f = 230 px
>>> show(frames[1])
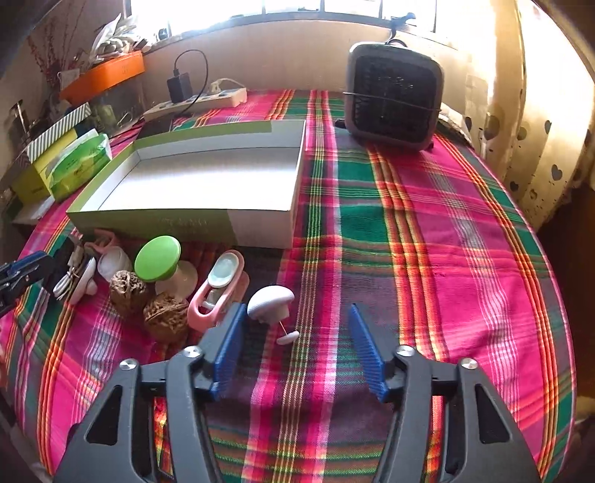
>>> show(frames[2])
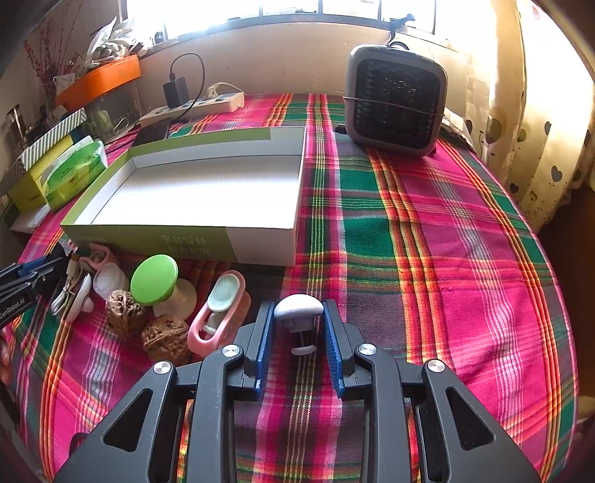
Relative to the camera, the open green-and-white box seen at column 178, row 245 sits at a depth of 5.4 inches.
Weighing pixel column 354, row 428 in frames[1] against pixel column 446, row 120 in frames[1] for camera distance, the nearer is pixel column 354, row 428 in frames[1].
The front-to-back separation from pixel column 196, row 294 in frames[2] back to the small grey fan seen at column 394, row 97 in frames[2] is 2.2 inches.
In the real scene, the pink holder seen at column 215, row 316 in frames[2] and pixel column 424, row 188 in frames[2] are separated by 8.7 inches, point to point.
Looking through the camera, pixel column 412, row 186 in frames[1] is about 7.9 inches away.
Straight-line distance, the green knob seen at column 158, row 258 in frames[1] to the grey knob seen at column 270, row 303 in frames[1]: 2.8 inches.
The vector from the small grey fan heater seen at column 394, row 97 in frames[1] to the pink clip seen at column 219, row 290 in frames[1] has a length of 10.1 inches.
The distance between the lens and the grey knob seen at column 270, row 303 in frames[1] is 4.2 inches.
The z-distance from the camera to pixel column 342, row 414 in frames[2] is 3.5 inches.
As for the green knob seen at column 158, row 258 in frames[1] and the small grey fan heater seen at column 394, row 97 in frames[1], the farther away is the small grey fan heater.
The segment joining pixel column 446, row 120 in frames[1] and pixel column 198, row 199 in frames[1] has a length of 15.9 inches.
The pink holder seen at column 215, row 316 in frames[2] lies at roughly 4.3 inches from the camera.
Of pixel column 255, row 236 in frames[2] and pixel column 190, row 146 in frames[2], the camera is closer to pixel column 255, row 236 in frames[2].
